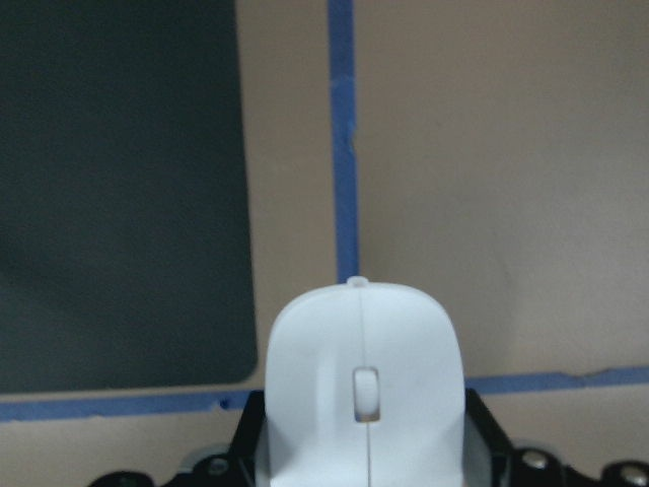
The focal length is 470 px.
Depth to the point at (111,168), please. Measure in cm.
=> Somewhere near 18 centimetres.
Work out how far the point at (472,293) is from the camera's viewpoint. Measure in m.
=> Approximately 0.21 metres.
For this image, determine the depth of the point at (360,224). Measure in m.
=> 0.20 metres.
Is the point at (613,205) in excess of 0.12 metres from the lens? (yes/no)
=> Yes.
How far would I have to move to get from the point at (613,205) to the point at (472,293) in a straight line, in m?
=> 0.07 metres
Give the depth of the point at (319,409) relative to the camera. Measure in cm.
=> I'd estimate 13 centimetres.
